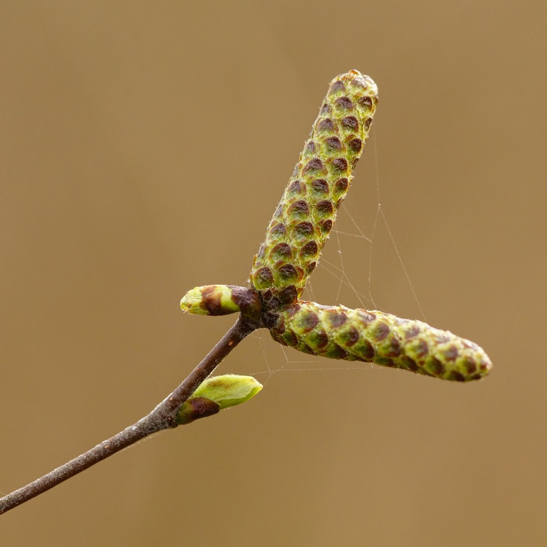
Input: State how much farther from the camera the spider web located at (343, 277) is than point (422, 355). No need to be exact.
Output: Something like 6 cm.
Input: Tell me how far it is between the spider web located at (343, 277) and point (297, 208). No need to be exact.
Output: Roughly 6 cm.
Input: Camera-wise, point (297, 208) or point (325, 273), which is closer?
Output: The nearer one is point (297, 208).
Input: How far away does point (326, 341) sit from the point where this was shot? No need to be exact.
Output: Looks like 3 cm.
